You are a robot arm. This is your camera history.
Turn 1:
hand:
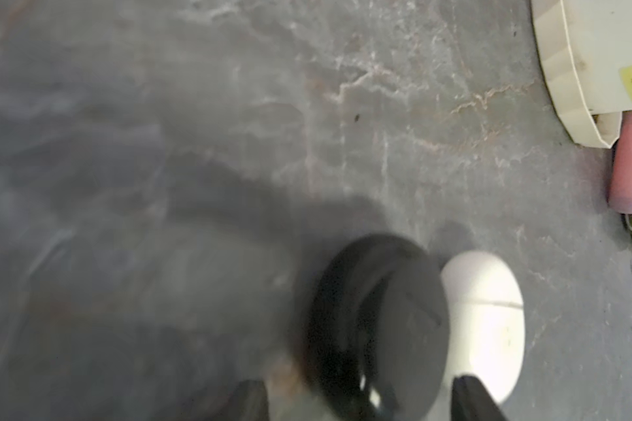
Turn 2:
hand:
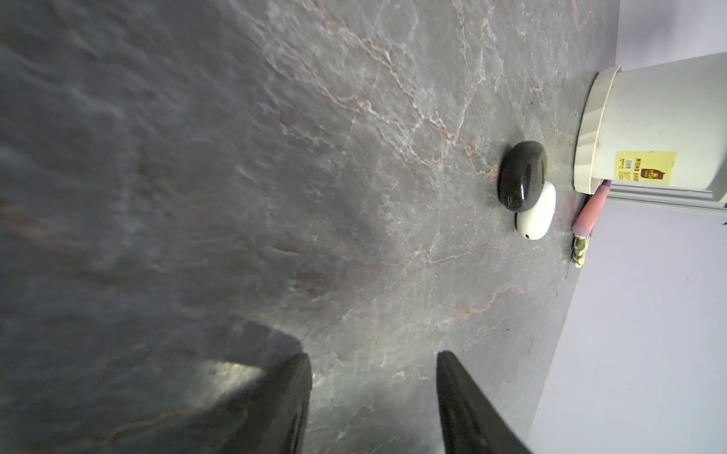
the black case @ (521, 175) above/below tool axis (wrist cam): Up 37 millimeters.
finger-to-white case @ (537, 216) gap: 199 millimeters.
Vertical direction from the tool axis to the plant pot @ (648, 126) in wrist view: Up.
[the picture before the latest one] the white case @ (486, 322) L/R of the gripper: Right.
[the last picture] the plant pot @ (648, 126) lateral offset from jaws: Right 325 millimeters.
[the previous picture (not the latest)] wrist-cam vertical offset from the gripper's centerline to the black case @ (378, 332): Up 3 millimeters.
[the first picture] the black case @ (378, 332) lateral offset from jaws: Right 7 millimeters.
